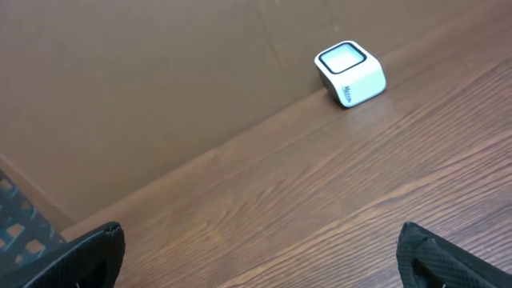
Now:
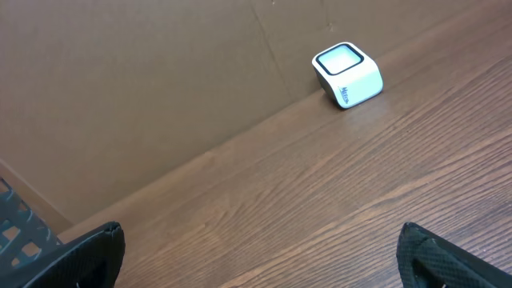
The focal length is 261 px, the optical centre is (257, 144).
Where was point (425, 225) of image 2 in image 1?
[428, 224]
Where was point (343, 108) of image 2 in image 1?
[346, 107]
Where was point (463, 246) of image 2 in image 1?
[467, 245]
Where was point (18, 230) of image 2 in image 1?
[22, 227]
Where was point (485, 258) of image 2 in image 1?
[489, 258]
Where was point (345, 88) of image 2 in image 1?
[347, 87]
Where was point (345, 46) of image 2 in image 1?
[347, 44]
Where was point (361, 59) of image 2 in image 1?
[364, 58]
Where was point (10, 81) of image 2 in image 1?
[14, 79]
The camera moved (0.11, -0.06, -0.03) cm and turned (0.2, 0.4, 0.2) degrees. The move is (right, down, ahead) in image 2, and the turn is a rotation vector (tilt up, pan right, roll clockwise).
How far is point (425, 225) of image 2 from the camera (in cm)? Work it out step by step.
Same point in image 1: (428, 224)
Lens distortion: small
Without the rotation = (428, 224) rotated by (-0.2, -0.4, -0.2) degrees = (426, 224)
Parallax in x = 426 - 425 = 1 px, too small to triangulate
Estimated depth ≈ 24.5 cm
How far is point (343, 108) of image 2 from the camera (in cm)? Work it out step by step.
Same point in image 1: (346, 107)
Lens distortion: small
Without the rotation = (346, 107) rotated by (-0.2, -0.4, -0.2) degrees = (344, 108)
Parallax in x = 344 - 343 = 1 px, too small to triangulate
Estimated depth ≈ 49.2 cm
